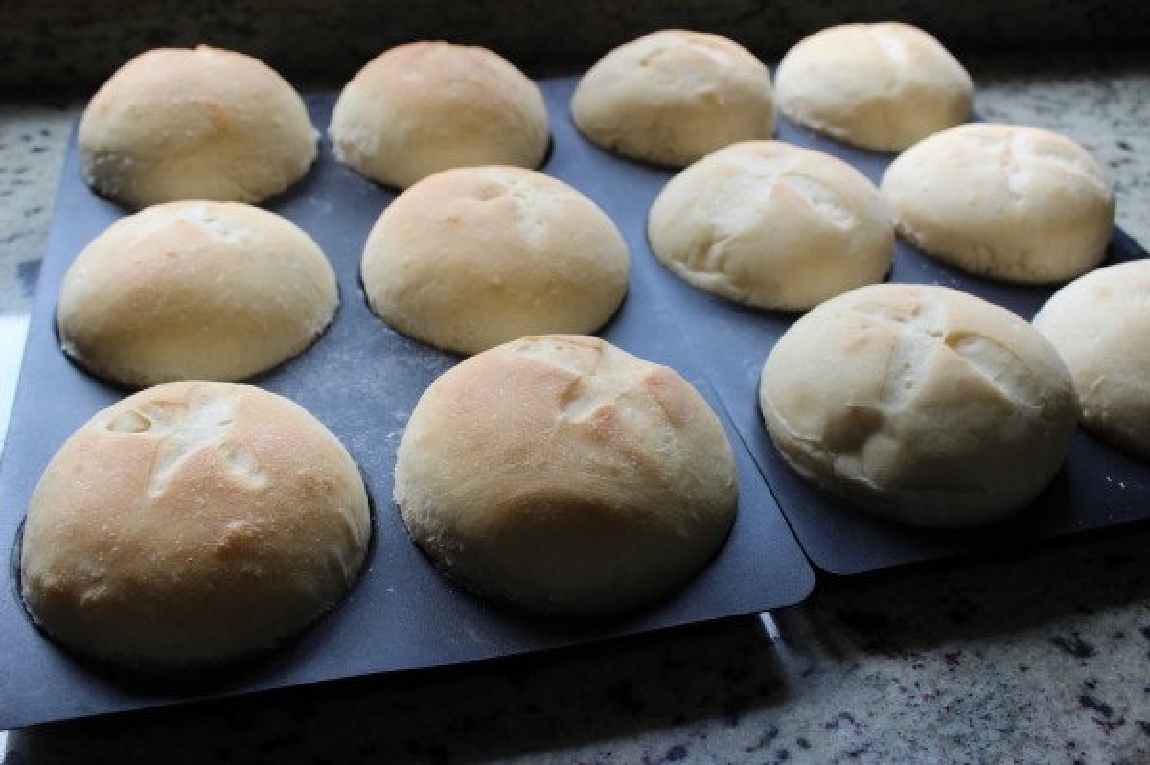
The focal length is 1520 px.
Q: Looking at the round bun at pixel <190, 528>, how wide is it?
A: 10cm
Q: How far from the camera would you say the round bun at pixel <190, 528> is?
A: 42cm
